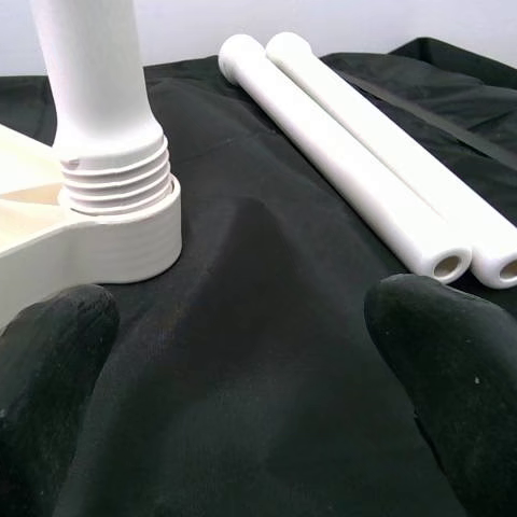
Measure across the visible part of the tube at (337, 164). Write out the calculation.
Real span: about 2.9 cm
Endpoints: (325, 177), (358, 143)
Span in pixels = sqrt((358 - 325)^2 + (177 - 143)^2) = 47 px
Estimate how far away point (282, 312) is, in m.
0.182
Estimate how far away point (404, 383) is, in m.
0.089
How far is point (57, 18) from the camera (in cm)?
14.4
